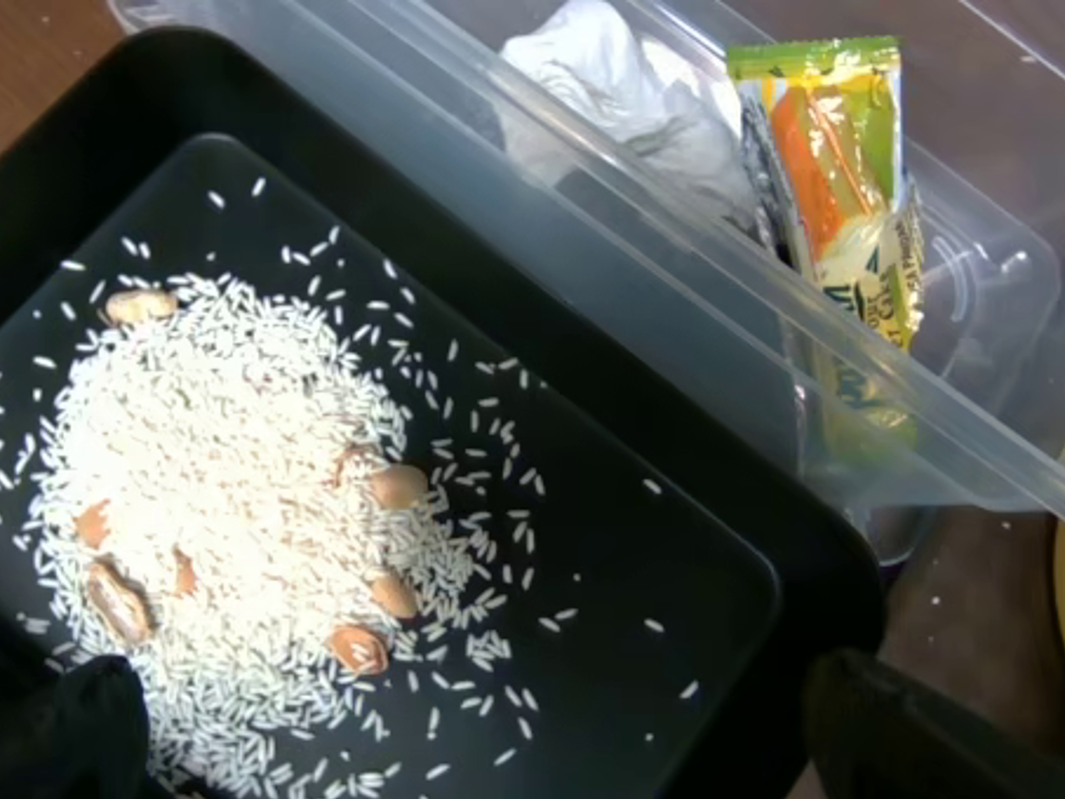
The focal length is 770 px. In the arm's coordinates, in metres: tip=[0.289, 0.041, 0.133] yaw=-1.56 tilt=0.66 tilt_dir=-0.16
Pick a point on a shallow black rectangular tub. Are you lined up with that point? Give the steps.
Shallow black rectangular tub: pixel (781, 602)
Going straight down, the gripper lands at: (407, 623)
Error right in the image ≈ 0.118 m
Error up in the image ≈ 0.006 m
Image right, in the arm's axes = (cos(yaw), sin(yaw)) = (cos(-1.56), sin(-1.56)) = (0.011, -1.000)
Image up, in the arm's axes = (-sin(yaw), cos(yaw)) = (1.000, 0.011)
Move = error right × image right + error up × image up = 0.118 × (0.011, -1.000) + 0.006 × (1.000, 0.011) = (0.007, -0.118) m
Goal = tip + move = (0.289, 0.041) + (0.007, -0.118) = (0.296, -0.077) m
Length of the move = √(0.007² + (-0.118)²) = 0.118 m
Lined up (within 0.02 m)? 0.118 ≥ 0.02, so no
